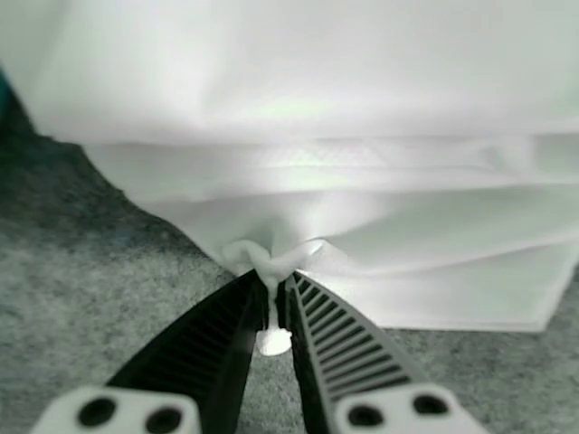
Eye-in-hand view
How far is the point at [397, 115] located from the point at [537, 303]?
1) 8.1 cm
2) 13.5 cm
1
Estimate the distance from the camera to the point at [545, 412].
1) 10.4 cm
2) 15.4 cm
2
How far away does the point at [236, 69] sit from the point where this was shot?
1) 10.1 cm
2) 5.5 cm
1
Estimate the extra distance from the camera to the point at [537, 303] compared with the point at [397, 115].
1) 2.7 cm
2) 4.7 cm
1
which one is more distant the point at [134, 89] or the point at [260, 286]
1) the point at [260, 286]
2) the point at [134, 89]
1
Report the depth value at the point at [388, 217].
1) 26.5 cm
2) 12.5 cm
2
